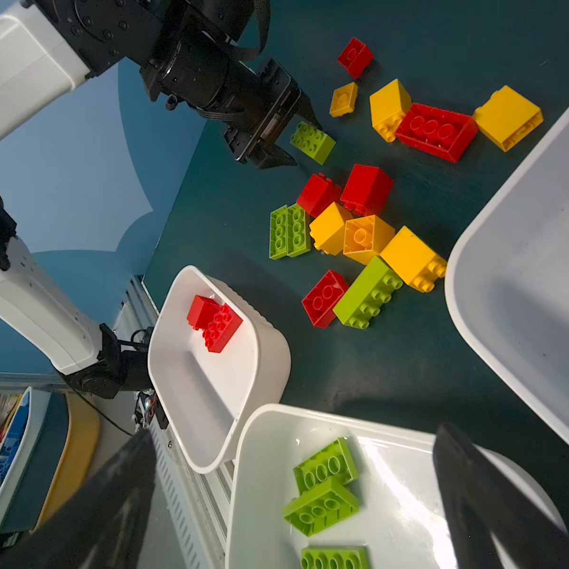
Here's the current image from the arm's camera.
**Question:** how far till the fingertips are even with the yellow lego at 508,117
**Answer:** Approximately 20.7 centimeters

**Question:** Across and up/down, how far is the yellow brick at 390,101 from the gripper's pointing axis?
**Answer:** Right 10.7 centimeters, up 7.7 centimeters

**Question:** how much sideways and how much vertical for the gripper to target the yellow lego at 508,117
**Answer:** Right 17.6 centimeters, up 6.9 centimeters

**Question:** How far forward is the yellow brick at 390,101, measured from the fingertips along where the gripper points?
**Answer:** Approximately 29.0 centimeters

